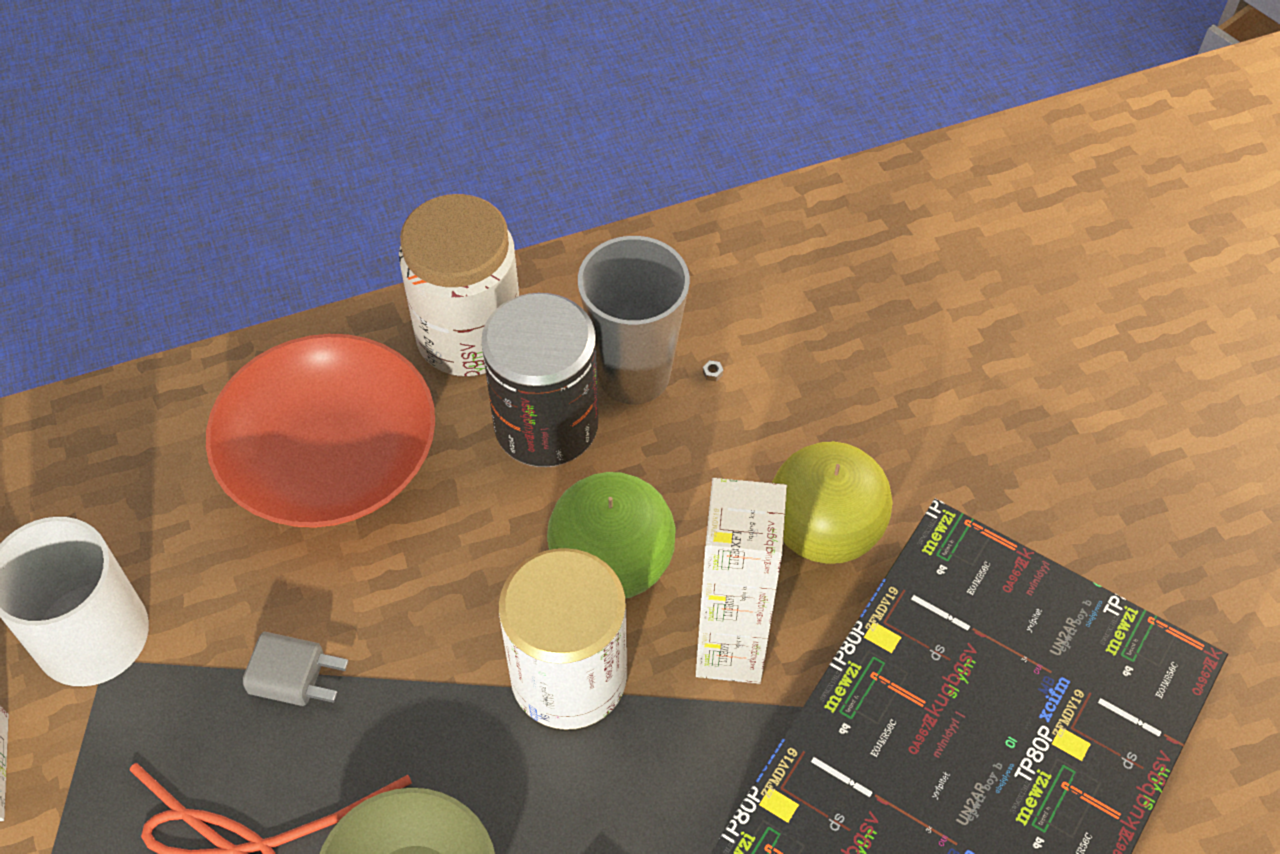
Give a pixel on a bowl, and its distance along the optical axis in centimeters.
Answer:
(320,430), 109.5 centimeters

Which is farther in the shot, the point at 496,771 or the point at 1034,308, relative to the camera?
the point at 1034,308

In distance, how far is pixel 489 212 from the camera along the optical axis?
3.455ft

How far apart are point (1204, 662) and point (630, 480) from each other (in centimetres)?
37.1

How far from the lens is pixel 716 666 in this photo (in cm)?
98.1

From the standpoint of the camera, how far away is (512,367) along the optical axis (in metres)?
0.995

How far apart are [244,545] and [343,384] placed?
0.448 feet

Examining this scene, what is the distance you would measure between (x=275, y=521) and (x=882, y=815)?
429mm

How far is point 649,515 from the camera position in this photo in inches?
38.67

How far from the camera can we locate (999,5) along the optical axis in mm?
2293

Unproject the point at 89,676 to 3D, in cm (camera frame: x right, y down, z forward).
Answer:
(-34.9, 15.8, 98.5)

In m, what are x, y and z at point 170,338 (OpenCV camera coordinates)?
(-0.594, -0.112, 1.968)

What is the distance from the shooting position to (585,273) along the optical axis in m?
1.041

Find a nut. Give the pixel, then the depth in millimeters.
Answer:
(713, 375), 1117 millimeters

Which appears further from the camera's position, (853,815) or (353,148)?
(353,148)

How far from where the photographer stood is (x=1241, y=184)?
122.3cm

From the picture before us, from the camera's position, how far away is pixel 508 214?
2.078 meters

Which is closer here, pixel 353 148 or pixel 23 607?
pixel 23 607

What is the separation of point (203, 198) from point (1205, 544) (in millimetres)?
1475
